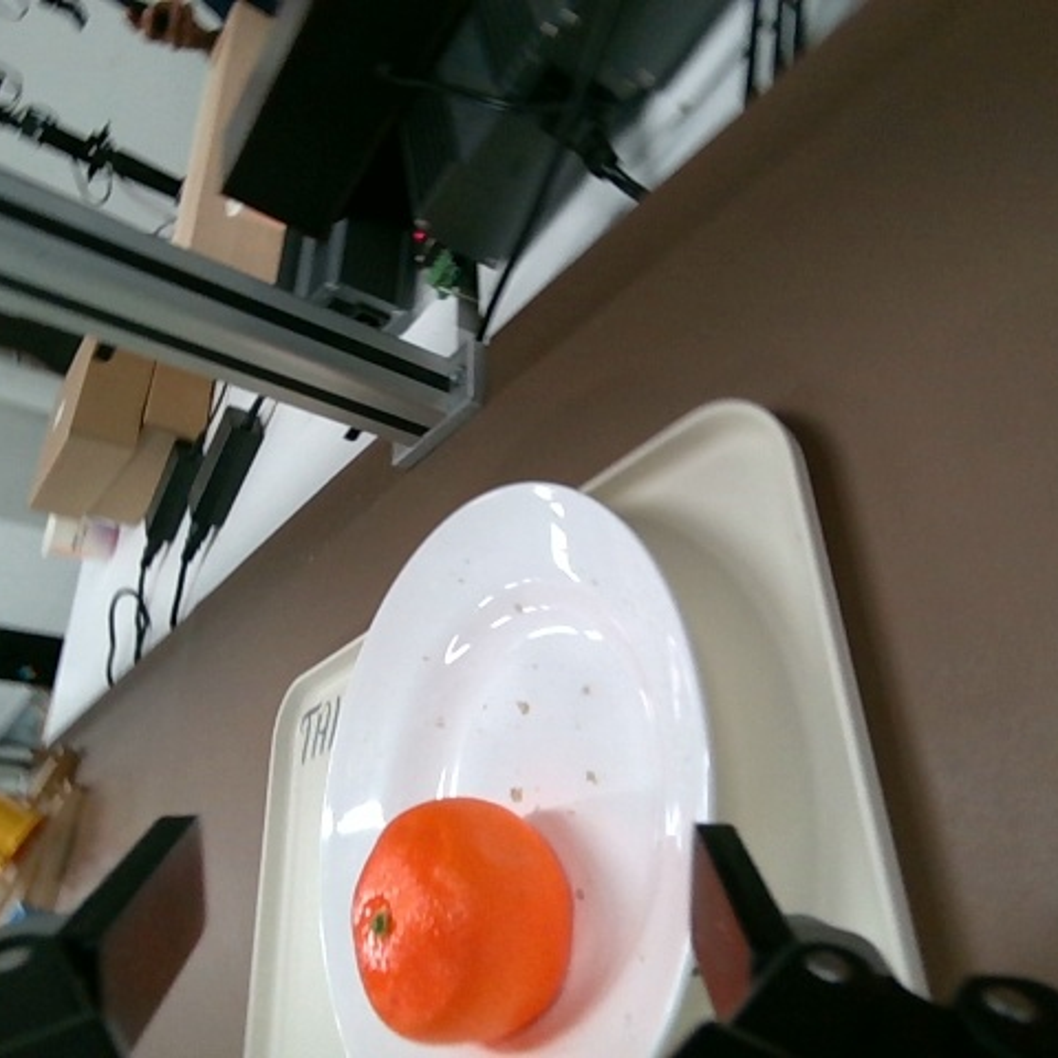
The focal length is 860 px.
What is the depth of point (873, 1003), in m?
0.099
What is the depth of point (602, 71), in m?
0.371
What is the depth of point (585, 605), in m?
0.310
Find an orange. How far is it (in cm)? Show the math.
Location: (461, 920)
Edges: (353, 921), (571, 921)
Apparent size = 571 - 353 = 218 px
Real size ~ 7.1 cm
Distance = focal length * real size / apparent size = 860 * 7.1 / 218 = 28.0 cm
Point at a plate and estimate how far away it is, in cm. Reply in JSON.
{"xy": [536, 662], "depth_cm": 33.2}
